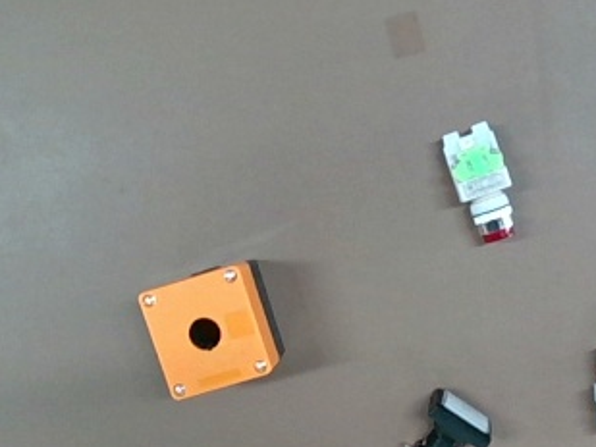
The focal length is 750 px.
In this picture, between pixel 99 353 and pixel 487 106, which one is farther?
pixel 99 353

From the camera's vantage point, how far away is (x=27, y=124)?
0.585m

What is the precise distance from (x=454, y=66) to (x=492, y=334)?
7.83 inches

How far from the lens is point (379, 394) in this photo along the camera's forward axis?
1.828 ft

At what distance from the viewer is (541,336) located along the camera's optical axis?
53.9 centimetres

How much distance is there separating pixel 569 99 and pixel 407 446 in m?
0.286

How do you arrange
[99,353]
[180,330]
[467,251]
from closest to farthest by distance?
[180,330]
[467,251]
[99,353]

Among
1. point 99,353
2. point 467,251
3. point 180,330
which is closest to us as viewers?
point 180,330

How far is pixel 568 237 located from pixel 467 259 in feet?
0.250

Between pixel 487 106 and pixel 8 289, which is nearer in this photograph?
pixel 487 106

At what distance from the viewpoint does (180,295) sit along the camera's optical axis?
0.511 m

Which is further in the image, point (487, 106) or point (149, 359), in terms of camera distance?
point (149, 359)

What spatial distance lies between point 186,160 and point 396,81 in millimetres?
164

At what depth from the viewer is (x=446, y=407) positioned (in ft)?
1.712

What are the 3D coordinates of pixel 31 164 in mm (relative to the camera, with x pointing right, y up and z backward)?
(-193, 41, -586)

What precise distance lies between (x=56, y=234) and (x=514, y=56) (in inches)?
14.19

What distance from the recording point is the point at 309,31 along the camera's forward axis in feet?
1.823

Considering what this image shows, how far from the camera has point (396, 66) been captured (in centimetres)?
54.8

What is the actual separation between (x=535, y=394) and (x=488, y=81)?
9.26 inches

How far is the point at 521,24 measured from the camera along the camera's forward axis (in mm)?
535

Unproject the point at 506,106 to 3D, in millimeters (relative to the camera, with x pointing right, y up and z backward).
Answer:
(152, 85, -538)

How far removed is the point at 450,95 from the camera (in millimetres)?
543

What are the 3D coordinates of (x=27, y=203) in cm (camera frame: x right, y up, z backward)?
(-19.7, 1.3, -58.7)
